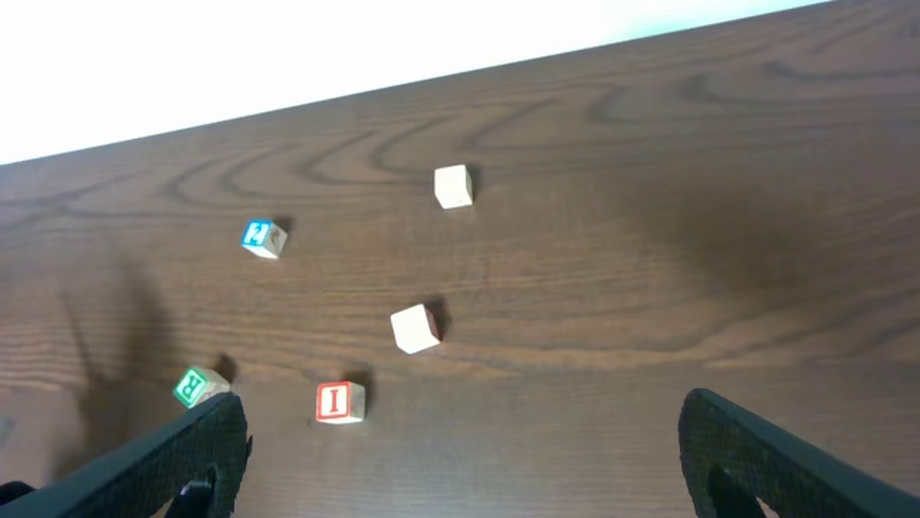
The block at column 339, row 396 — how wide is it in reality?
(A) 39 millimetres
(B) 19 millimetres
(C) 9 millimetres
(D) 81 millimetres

A

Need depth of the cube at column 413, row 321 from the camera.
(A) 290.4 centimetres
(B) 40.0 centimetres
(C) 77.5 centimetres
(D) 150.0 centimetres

B

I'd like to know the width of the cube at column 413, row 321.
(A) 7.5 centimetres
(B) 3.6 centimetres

B

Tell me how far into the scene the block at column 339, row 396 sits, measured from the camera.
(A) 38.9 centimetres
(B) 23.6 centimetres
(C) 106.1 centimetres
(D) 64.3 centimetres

A

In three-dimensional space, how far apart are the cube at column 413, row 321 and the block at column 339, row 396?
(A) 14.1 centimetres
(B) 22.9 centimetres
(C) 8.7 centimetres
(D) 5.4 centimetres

C

